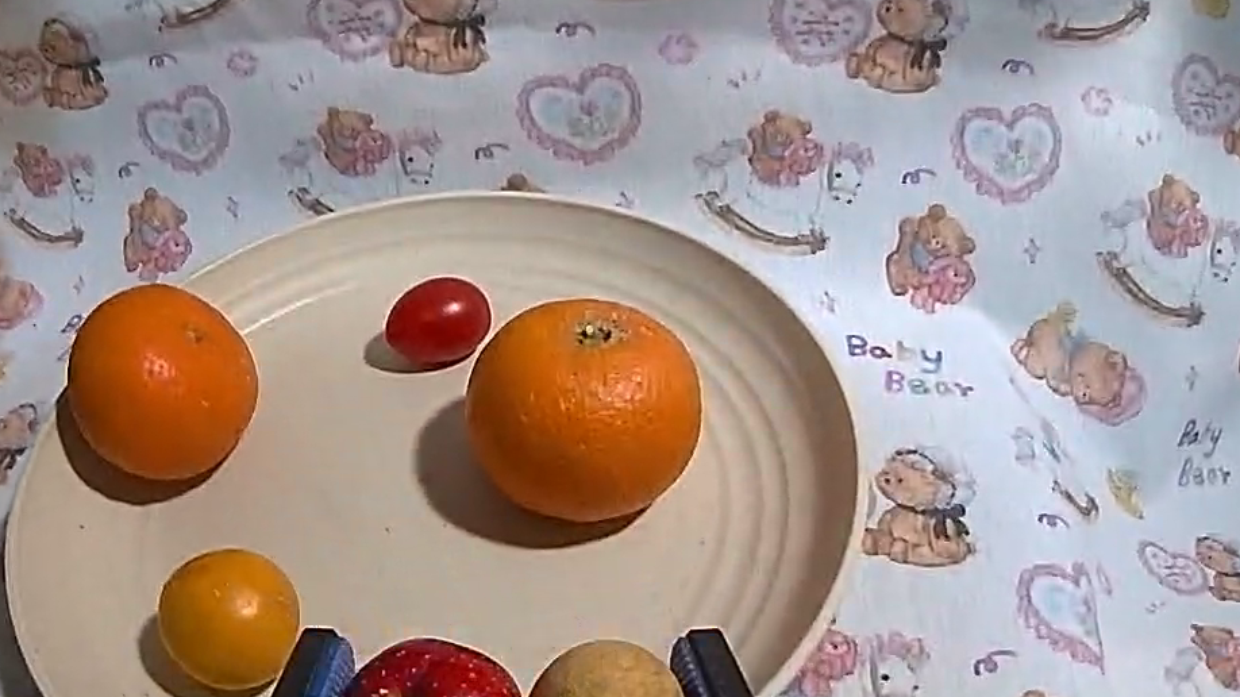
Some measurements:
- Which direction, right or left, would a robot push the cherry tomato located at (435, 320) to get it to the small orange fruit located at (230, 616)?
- left
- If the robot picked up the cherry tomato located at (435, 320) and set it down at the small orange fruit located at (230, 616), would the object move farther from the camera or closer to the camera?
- closer
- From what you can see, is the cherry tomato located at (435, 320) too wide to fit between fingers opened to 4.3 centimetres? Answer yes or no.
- no
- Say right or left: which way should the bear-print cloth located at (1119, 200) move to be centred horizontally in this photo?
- left
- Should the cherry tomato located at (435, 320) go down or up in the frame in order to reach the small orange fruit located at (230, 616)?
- down
